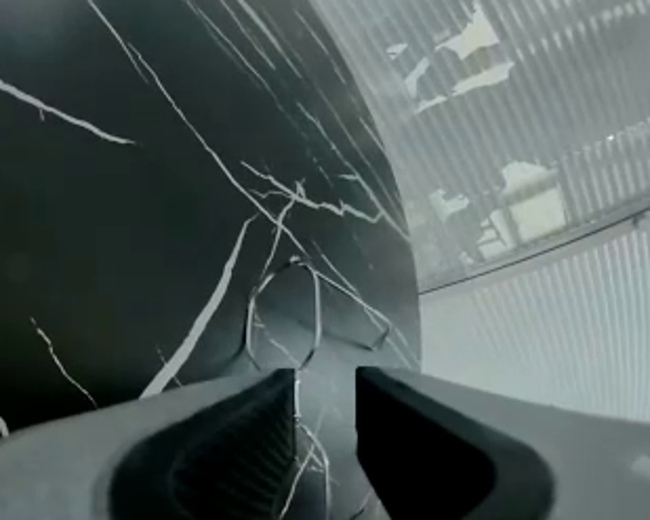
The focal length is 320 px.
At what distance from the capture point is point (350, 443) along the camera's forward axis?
19.6 centimetres

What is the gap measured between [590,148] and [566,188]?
3.33 inches

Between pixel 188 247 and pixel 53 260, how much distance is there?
60 millimetres

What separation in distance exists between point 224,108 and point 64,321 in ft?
0.518

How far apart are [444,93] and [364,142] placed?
0.218 meters

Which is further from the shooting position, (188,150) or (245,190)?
(245,190)

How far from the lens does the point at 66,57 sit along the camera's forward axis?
0.349ft

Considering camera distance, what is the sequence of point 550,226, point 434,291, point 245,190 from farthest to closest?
point 434,291 → point 550,226 → point 245,190

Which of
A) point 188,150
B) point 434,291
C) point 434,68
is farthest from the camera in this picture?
point 434,291

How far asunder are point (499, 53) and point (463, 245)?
368 millimetres

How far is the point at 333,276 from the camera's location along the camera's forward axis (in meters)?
0.239

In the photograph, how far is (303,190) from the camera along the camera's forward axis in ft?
0.787

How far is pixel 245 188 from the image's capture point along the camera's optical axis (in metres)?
0.187

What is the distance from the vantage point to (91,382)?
0.313ft

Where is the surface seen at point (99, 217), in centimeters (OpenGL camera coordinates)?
(-9.1, 1.5, -11.2)

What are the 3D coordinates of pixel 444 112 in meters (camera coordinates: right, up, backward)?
(0.210, 0.254, -0.496)

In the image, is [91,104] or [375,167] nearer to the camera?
[91,104]

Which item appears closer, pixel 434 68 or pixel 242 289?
pixel 242 289

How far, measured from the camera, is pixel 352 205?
0.302 metres

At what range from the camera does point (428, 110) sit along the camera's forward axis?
1.650 ft

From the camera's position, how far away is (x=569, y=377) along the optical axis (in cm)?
70.6

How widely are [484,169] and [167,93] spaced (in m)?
0.538

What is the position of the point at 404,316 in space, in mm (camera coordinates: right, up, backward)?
(83, -60, -327)
